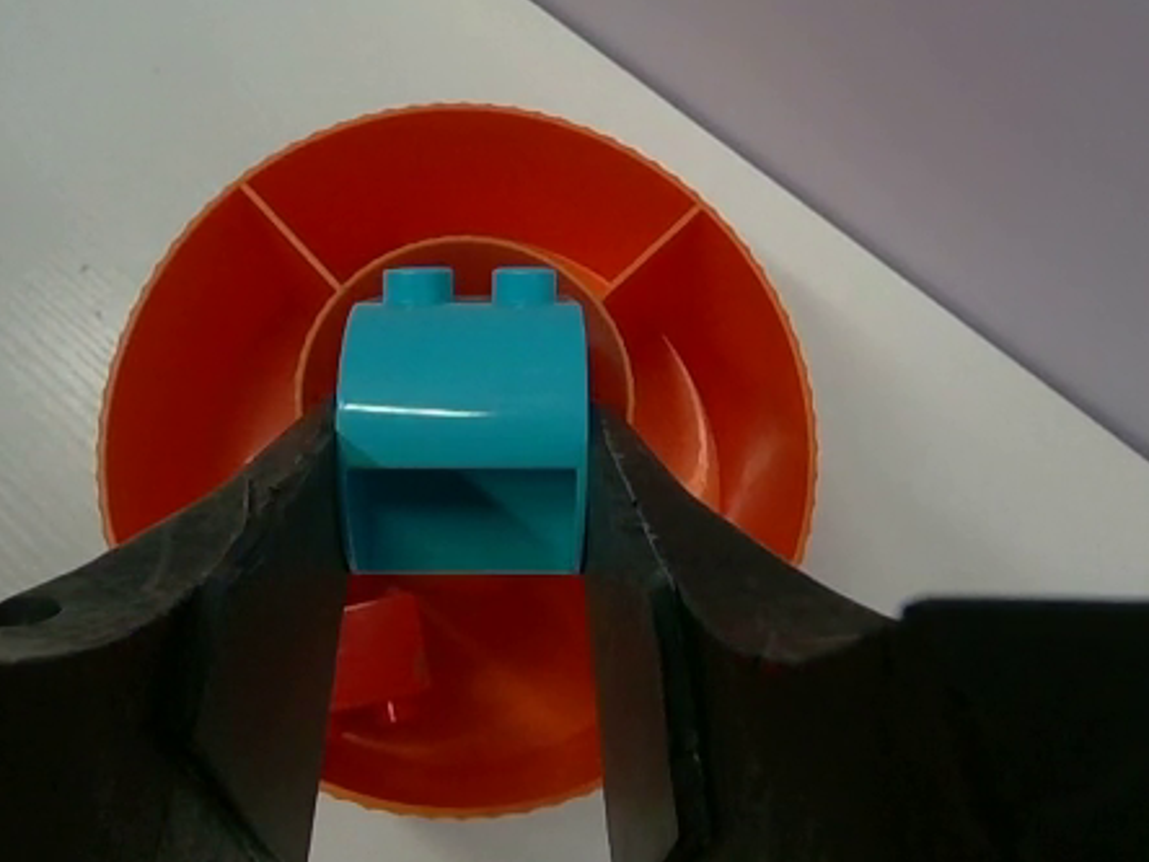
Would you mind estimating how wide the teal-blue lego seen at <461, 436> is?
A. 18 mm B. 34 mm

B

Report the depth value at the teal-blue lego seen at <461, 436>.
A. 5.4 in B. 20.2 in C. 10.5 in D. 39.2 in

A

